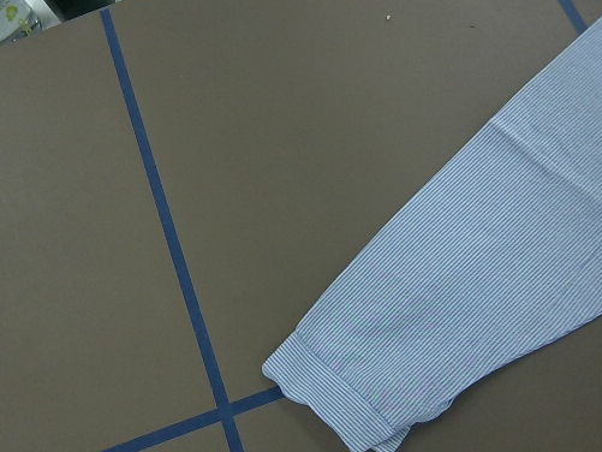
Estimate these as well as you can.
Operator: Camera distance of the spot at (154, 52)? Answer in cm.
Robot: 52.8 cm
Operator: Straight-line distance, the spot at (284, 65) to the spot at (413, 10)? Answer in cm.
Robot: 13.0 cm
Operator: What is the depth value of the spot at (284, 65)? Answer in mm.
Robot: 514 mm
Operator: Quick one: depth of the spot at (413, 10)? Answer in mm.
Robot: 518 mm
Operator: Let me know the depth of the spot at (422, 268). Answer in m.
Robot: 0.451 m
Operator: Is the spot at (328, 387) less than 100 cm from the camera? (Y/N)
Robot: Y
